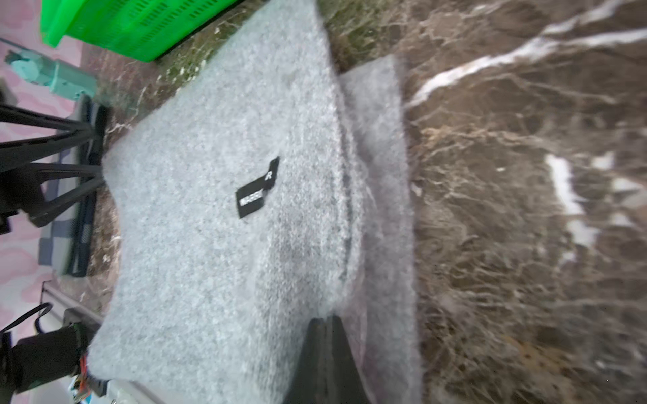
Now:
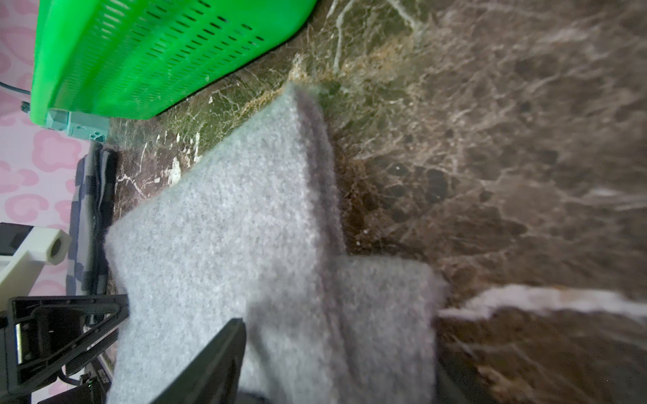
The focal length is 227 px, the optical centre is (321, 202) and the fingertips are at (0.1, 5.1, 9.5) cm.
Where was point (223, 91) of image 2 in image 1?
[230, 20]
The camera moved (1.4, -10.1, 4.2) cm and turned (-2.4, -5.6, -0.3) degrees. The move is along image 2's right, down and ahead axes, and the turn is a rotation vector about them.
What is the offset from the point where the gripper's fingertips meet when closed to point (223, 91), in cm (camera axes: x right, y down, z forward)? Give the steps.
Match in image 1: (230, 20)
Lens distortion: small, but non-square pixels can throw off triangulation
Estimated depth ≈ 20.1 cm
Right of the camera ≈ -8.6 cm
Down from the camera ≈ -9.2 cm
Offset = (right, down, depth) − fingertips = (-8.6, -9.2, 20.1) − (0.1, 5.1, 9.5) = (-8.7, -14.3, 10.6) cm
Is that point where the fingertips would close? no
